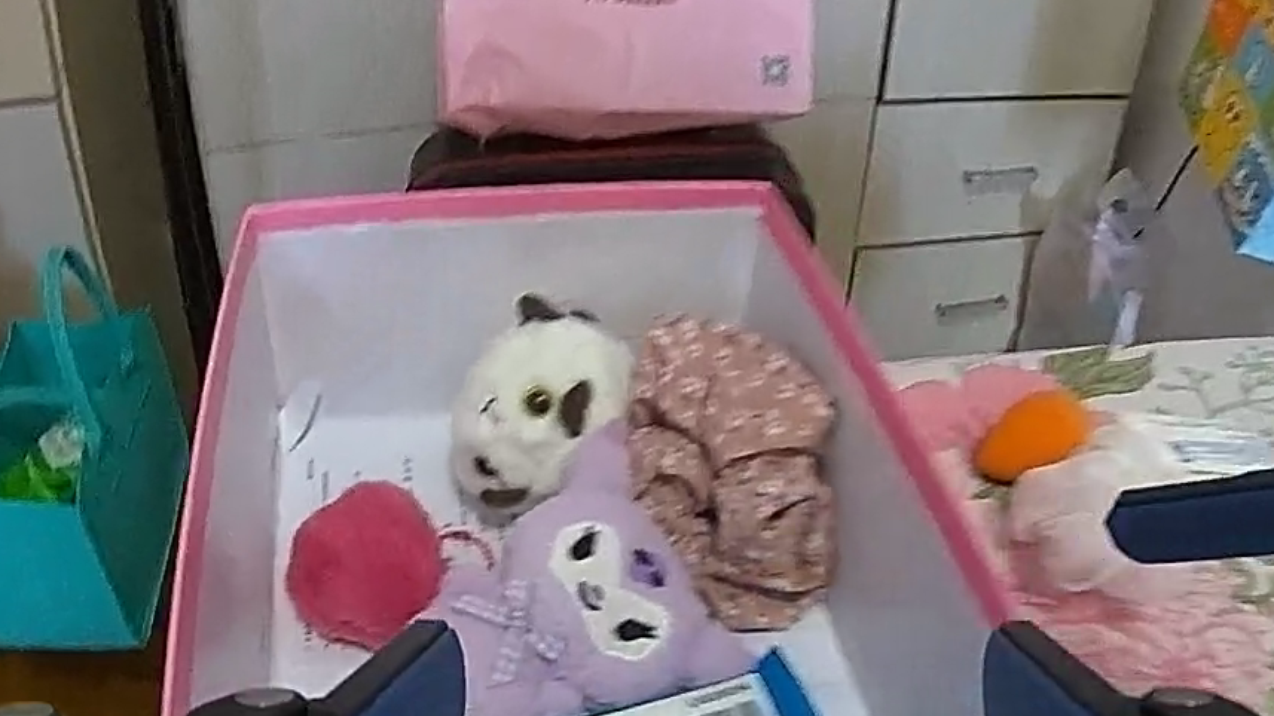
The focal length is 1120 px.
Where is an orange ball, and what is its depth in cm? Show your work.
Location: (1032, 433)
Edges: (972, 465), (1085, 408)
Size in the image = sqrt((1085 - 972)^2 + (465 - 408)^2) = 127 px
Real size ≈ 5.5 cm
Depth = focal length * real size / size in the image = 1120 * 5.5 / 127 = 48.5 cm
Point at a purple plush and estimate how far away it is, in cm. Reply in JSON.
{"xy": [581, 602], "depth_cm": 34.5}
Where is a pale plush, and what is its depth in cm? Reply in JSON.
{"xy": [1057, 519], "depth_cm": 40.1}
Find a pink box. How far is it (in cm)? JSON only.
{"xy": [937, 535], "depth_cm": 30.3}
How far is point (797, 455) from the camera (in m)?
0.377
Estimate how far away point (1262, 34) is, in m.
0.892
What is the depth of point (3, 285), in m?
1.100
